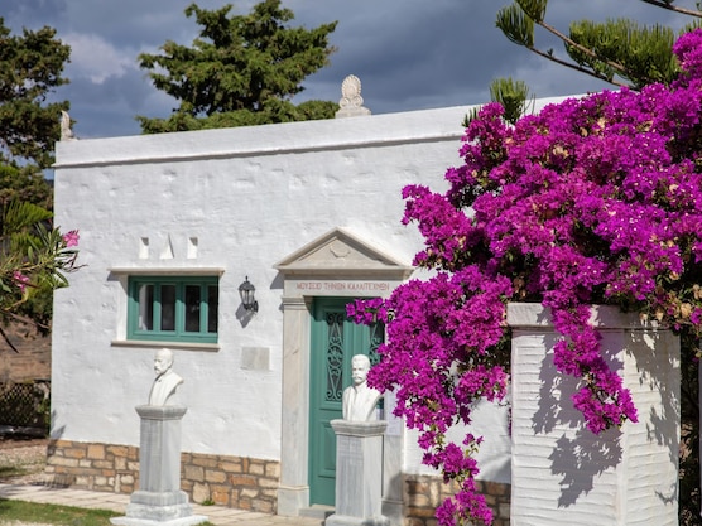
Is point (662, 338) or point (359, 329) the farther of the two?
point (359, 329)

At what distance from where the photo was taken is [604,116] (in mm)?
5450

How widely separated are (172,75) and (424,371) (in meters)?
21.0

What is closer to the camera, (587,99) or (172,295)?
(587,99)

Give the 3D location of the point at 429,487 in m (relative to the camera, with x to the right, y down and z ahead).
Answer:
(0.73, 2.08, 10.84)

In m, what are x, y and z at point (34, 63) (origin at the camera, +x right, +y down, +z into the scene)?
(-6.00, -3.78, 22.30)

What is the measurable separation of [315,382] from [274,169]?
7.34ft

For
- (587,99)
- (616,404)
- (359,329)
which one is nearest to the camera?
(616,404)

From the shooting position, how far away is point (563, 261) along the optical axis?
484 cm

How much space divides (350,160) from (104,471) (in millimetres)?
4681

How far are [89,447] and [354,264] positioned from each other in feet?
13.7

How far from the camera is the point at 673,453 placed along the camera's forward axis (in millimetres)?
5119

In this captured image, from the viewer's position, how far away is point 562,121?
5476 mm

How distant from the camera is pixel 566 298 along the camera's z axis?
188 inches

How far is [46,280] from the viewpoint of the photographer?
33.7 feet

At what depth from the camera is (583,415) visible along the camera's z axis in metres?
4.71

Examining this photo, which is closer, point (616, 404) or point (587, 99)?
point (616, 404)

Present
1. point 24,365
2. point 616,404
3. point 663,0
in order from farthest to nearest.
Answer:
point 24,365 → point 663,0 → point 616,404

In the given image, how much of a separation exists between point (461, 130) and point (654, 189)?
599 centimetres

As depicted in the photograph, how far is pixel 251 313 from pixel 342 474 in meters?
2.65

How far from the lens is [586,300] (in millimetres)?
4855

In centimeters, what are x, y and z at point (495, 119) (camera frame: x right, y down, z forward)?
(71, -70, 572)

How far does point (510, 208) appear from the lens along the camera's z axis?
203 inches
